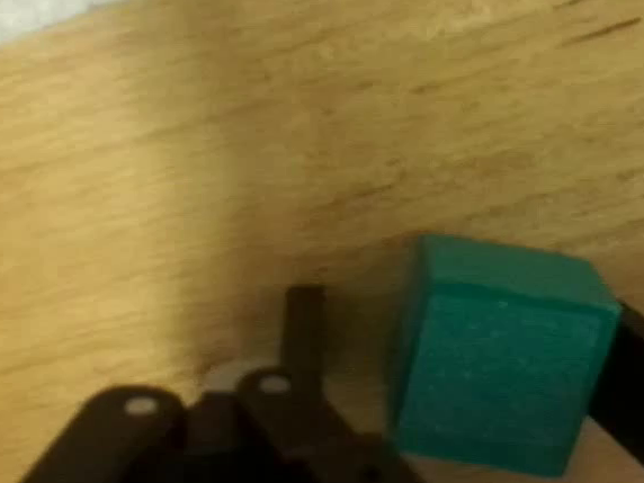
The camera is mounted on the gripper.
Prompt: How far does the point at column 39, row 29 lie from the point of view of this shot?
Response: About 15.0 centimetres

Prompt: distance from camera to the green block near column 506, row 382?
Response: About 13.9 centimetres

Prompt: I'm trying to tell which is farther from the camera, the point at column 507, row 158 or the point at column 375, row 440.
Response: The point at column 507, row 158

